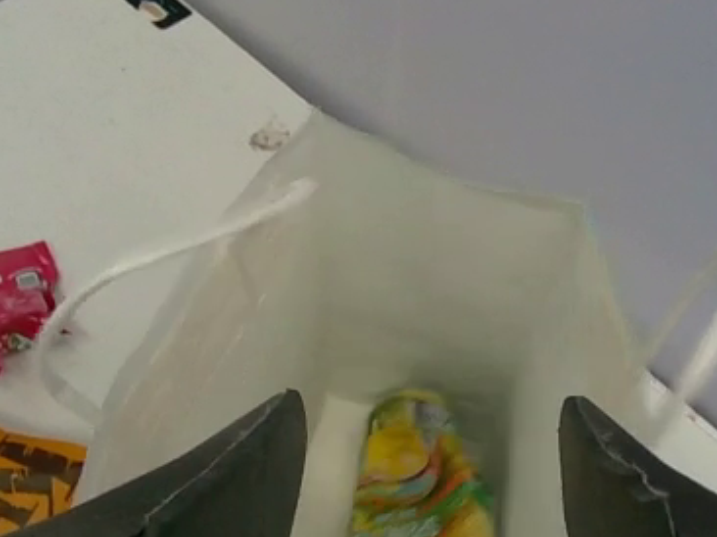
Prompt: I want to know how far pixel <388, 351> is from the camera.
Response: around 41.7 cm

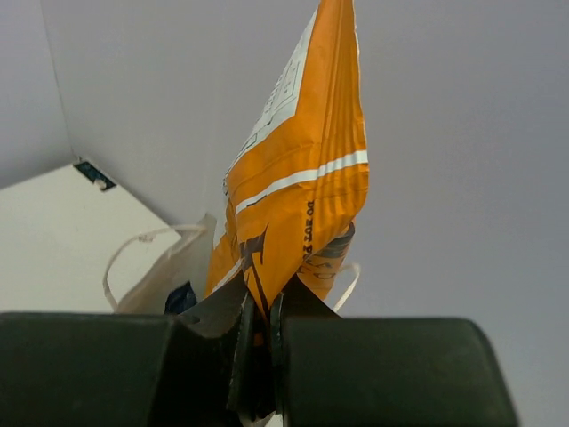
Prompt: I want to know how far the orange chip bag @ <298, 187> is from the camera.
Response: around 8.8 cm

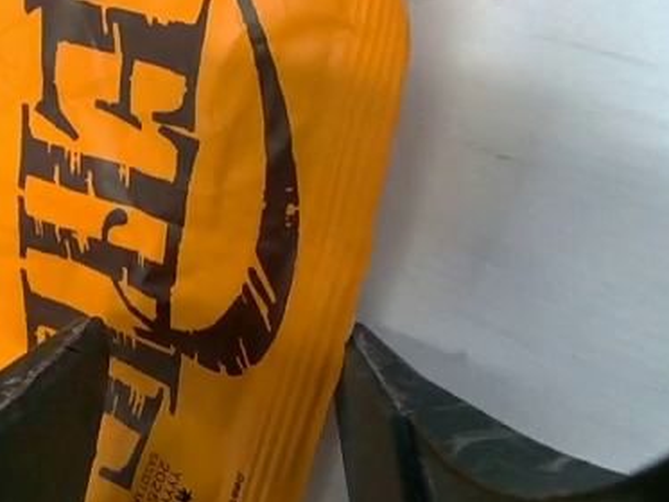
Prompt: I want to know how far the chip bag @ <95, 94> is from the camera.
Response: around 13.0 cm

